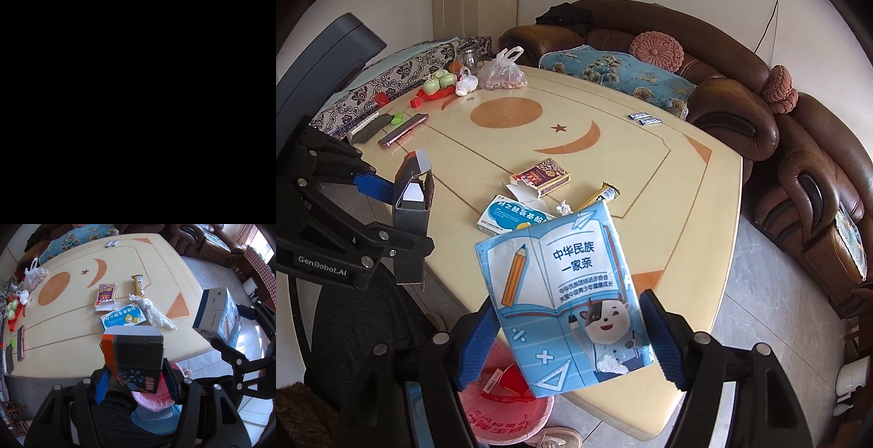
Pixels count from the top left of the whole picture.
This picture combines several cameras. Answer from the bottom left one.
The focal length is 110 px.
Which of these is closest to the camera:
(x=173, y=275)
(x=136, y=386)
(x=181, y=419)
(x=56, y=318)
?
(x=181, y=419)

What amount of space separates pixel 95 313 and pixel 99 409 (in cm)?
31.8

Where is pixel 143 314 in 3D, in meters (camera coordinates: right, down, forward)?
(0.017, -0.057, 0.298)

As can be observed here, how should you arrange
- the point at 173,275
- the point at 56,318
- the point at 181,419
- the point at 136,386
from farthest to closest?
the point at 173,275 > the point at 56,318 > the point at 136,386 > the point at 181,419

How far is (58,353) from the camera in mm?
271

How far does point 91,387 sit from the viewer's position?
71 millimetres

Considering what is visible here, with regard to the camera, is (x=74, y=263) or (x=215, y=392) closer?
(x=215, y=392)

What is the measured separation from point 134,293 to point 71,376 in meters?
0.33

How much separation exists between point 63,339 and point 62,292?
0.21 meters

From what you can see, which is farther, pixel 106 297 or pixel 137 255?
pixel 137 255

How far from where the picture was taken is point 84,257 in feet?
1.28

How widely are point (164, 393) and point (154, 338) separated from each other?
22.81 inches

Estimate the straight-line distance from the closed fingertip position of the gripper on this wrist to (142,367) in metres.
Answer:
0.05

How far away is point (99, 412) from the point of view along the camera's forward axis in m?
0.26

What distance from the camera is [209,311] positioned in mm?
102

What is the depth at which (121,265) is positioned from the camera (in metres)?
0.37

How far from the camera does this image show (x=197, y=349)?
0.29m

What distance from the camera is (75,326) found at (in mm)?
295

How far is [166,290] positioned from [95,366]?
0.33 meters

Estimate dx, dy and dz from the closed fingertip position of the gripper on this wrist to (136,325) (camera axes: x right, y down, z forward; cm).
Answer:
(-0.5, -6.0, 15.4)

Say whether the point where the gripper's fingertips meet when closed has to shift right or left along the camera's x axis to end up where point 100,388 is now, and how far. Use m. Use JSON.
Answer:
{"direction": "left", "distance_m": 0.030}

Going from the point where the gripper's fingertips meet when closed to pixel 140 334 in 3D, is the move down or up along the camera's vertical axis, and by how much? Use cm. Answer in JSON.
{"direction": "up", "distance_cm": 3.5}

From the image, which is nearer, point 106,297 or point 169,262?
point 106,297

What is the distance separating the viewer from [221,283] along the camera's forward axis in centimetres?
98.9

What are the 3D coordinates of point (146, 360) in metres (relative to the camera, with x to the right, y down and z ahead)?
(0.007, 0.021, 0.082)

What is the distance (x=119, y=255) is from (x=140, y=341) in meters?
0.49

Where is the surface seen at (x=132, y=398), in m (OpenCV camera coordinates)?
(-0.032, 0.373, 0.533)
